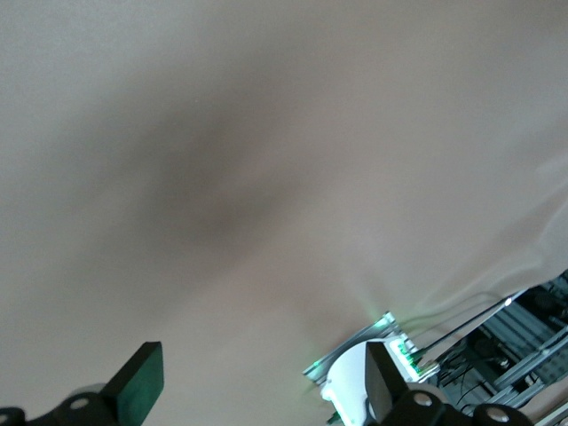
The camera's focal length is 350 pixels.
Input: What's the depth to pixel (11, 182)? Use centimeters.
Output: 32.5
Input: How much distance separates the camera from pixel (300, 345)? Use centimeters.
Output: 58.7
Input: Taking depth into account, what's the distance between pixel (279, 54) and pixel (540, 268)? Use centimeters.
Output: 73.7
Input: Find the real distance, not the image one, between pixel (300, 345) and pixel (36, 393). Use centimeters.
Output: 37.8
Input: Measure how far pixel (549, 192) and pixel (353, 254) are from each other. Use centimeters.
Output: 40.3
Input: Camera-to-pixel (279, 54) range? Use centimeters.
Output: 35.2
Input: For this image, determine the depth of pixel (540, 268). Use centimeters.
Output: 74.3
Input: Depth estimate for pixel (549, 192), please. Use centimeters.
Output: 62.2
